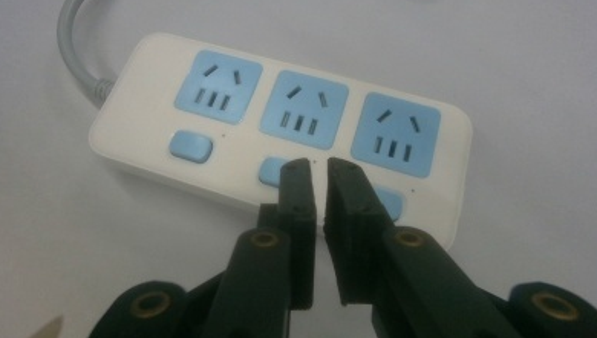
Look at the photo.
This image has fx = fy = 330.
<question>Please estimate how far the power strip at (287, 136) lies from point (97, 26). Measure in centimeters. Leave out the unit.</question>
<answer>15.3</answer>
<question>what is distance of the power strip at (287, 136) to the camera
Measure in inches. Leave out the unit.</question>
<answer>5.7</answer>
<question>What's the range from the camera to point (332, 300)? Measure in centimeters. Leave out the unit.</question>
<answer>15.3</answer>
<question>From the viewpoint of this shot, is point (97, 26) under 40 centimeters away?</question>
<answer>Yep.</answer>
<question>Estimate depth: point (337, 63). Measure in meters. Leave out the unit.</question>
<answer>0.193</answer>
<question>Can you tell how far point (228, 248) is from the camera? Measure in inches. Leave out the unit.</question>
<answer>6.3</answer>
